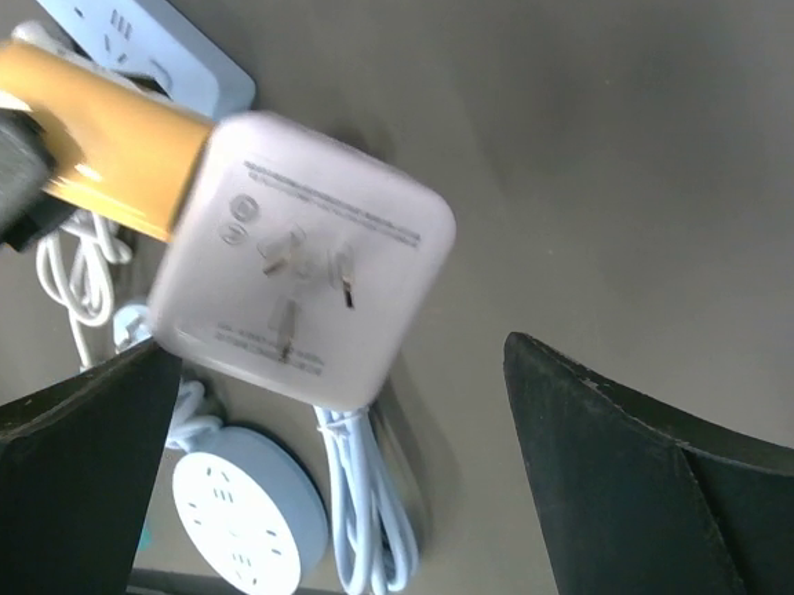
### If the arm must approach the blue power strip at 135,17 from the side without crossing over the socket at 301,258 in the image, should it come from the left or right?
left

### Which side of the socket at 301,258 is the blue power strip at 135,17 on, right or left?
left

### If a printer prints this photo starting from its top edge, which of the socket at 301,258 or the blue power strip at 135,17 gets printed first?
the blue power strip

### If you push the round blue outlet at 246,513 toward the centre of the photo, on which side of it are you, right or left?
left

